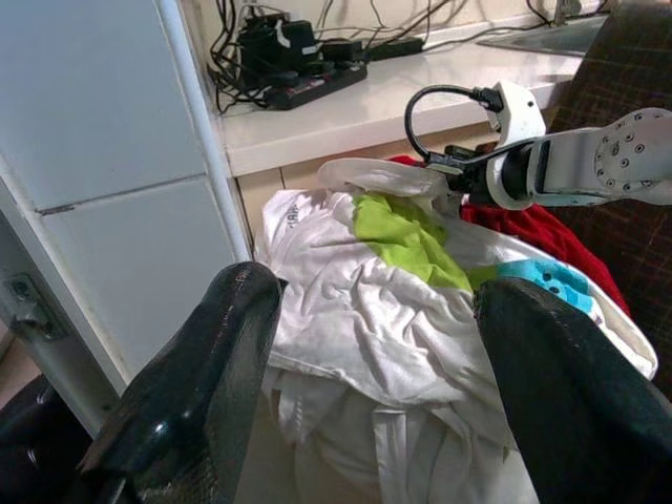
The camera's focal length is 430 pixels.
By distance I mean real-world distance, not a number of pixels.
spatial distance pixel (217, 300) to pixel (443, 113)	25.1 inches.
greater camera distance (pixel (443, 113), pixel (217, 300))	Pixel (443, 113).
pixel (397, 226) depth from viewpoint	17.0 inches.
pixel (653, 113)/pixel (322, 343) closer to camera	Pixel (653, 113).
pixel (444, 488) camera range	11.9 inches.
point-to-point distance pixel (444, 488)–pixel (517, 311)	10.6 inches.
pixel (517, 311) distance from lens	3.3 inches.
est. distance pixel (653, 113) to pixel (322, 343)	11.0 inches.
